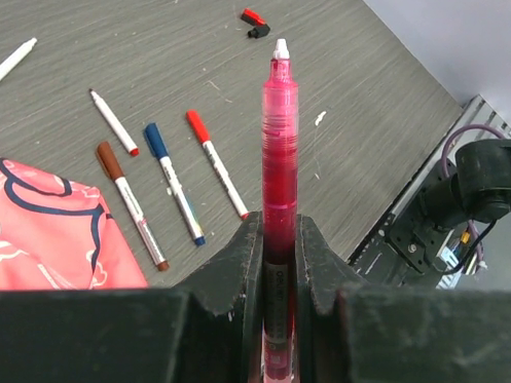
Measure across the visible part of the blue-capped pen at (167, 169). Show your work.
Physical span ~ 13.9 cm
Edges: (148, 125), (200, 244)
Span in pixels = sqrt((200 - 148)**2 + (244 - 125)**2) = 130 px
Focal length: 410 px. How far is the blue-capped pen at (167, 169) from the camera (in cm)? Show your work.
Depth = focal length * physical span / span in pixels = 410 * 13.9 / 130 = 43.8 cm
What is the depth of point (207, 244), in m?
0.41
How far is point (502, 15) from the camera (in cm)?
65.8
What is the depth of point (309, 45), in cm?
60.8
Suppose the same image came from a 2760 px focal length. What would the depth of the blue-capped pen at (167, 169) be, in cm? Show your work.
Depth = focal length * physical span / span in pixels = 2760 * 13.9 / 130 = 295.1 cm
